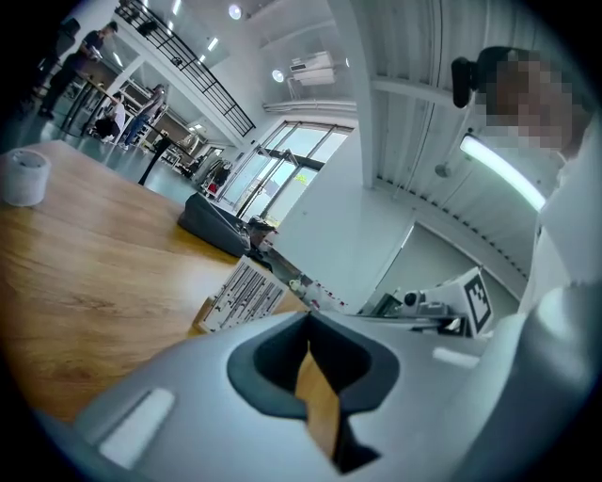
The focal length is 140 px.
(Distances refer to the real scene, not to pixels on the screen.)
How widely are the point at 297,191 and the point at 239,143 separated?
3636 mm

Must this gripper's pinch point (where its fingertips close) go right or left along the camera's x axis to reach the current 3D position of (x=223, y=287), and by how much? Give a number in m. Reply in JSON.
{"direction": "left", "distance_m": 0.136}

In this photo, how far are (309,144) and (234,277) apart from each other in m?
4.912

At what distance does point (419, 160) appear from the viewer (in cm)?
156.9

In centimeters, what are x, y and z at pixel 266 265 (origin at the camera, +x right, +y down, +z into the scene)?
(-18.6, 12.3, 69.1)

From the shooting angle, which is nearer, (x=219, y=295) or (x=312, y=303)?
(x=219, y=295)

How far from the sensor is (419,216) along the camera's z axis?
220.6 cm

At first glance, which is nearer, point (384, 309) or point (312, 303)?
point (384, 309)

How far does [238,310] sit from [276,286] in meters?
0.070

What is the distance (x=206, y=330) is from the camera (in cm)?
17.4

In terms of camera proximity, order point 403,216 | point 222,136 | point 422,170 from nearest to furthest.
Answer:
point 422,170 → point 403,216 → point 222,136

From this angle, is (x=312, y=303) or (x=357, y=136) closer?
(x=312, y=303)

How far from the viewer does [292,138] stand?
170.82 inches

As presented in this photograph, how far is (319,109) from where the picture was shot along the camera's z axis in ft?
12.711

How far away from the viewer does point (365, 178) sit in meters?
2.497

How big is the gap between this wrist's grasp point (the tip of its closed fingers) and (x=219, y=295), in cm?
16.9

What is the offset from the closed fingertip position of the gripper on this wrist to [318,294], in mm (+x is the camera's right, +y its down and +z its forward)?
(246, 886, 2266)

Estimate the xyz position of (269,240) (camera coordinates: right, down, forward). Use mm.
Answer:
(-749, 3, 3042)

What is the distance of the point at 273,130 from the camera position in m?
4.432

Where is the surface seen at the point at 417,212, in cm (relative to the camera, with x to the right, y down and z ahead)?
(213.5, -53.0, 223.7)

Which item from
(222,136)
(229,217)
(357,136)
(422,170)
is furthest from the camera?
(222,136)

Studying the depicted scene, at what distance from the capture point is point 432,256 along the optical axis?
2068 mm

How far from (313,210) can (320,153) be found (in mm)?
2107

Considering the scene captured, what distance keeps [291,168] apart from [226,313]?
4417 millimetres

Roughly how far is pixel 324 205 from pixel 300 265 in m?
1.330

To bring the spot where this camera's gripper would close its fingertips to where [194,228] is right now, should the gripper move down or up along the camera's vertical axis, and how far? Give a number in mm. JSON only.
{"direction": "up", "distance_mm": 97}

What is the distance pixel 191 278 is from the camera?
0.884 ft
